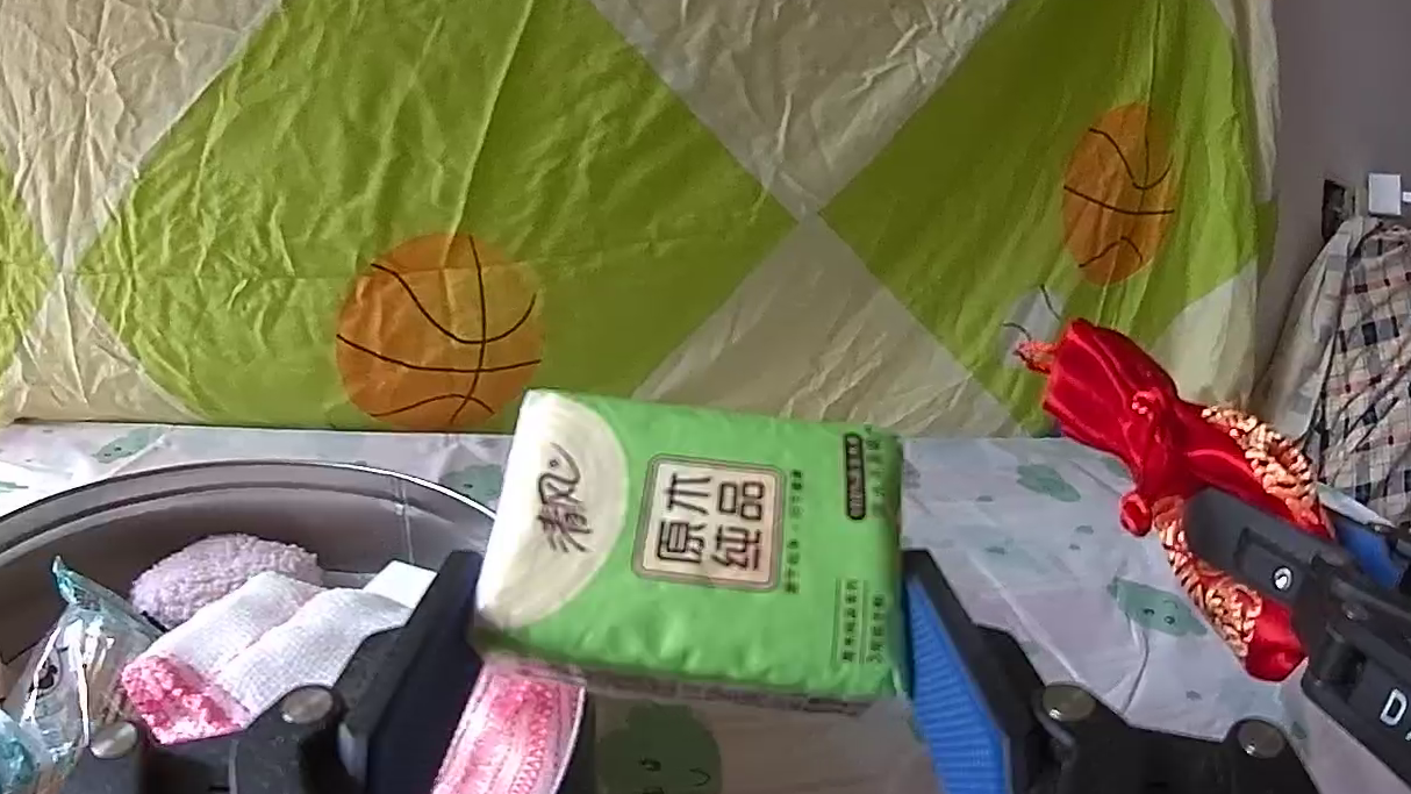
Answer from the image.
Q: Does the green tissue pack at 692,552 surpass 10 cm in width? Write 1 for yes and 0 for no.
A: 0
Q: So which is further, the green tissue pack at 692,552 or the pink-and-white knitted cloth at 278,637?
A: The pink-and-white knitted cloth
